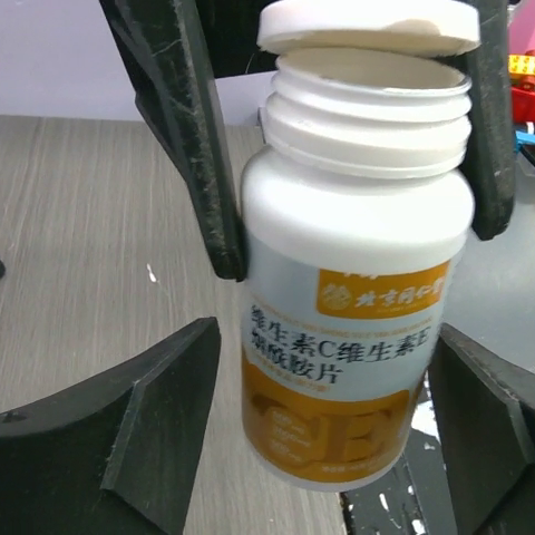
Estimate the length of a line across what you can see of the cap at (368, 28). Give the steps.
True span ≈ 3.8 cm
Endpoints: (259, 28), (478, 28)
Apparent span = 478 - 259 = 219 px
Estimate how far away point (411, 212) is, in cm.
8.4
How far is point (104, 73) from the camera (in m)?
0.65
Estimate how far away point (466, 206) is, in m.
0.09
